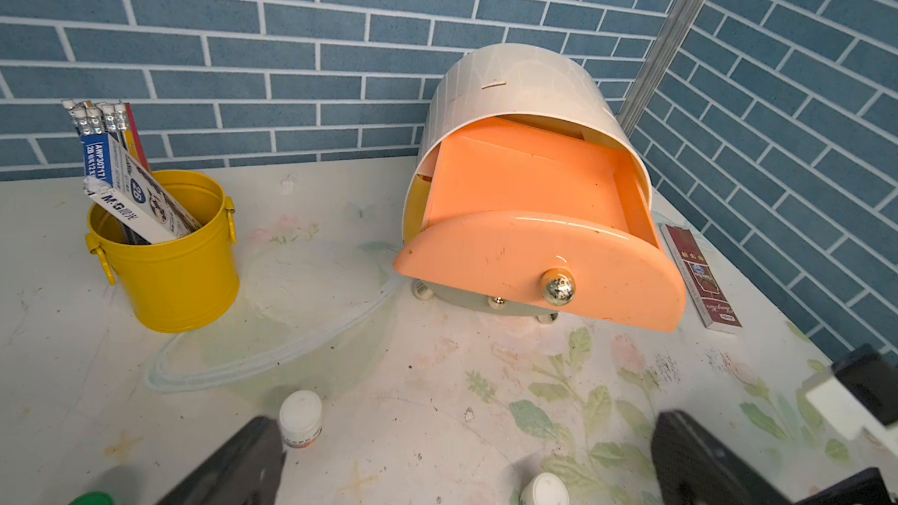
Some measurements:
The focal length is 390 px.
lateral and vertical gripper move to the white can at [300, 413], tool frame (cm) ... left 14.0 / down 21.2
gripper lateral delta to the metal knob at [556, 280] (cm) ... right 5.8
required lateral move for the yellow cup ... left
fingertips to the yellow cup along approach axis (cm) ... 21.5
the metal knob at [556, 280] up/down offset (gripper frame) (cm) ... down 7.4
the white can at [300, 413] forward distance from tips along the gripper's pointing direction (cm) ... 15.5
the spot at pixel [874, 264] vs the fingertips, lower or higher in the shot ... higher
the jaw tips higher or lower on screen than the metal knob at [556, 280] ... lower
